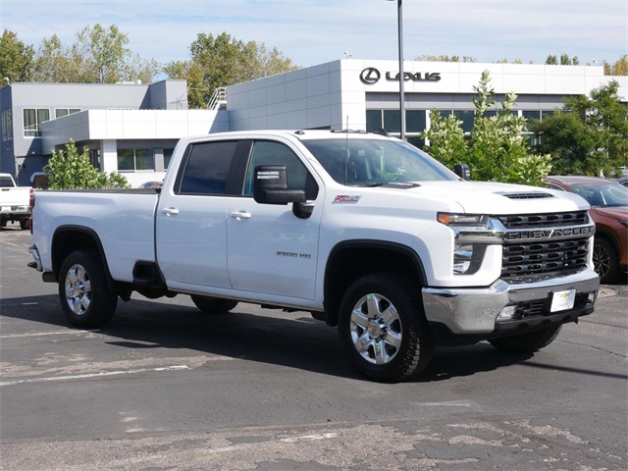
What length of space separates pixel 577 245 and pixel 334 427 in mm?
2908

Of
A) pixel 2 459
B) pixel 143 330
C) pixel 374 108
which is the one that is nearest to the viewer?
pixel 2 459

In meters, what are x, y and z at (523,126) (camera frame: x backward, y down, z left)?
(-14.23, -1.64, -3.14)

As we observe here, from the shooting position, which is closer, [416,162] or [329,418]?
[329,418]

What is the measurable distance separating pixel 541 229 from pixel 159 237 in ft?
12.6

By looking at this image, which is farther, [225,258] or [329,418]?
[225,258]

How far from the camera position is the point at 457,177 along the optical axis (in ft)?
30.1

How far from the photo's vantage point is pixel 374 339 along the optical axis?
7.66 m

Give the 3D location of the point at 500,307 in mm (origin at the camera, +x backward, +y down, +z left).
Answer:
(-7160, 543, -1408)

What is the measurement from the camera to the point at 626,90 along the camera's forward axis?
5512 cm

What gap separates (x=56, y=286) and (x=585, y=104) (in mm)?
23854

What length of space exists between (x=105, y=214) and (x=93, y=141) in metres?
53.6

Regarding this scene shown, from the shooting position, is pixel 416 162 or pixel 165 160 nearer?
pixel 416 162

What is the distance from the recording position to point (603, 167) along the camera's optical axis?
1255 inches

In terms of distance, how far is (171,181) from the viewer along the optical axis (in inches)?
375

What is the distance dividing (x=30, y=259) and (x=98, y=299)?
35.8 ft

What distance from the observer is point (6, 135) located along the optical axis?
7788 cm

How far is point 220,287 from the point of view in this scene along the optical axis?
29.3 feet

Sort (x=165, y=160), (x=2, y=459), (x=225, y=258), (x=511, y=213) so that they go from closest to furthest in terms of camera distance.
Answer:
(x=2, y=459), (x=511, y=213), (x=225, y=258), (x=165, y=160)

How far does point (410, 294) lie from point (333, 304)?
0.89 meters

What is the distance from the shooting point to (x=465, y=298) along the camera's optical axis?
7105 millimetres

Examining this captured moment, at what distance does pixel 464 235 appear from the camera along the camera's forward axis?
7160 mm

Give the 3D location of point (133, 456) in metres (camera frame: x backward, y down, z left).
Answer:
(-5.71, 1.33, 1.08)
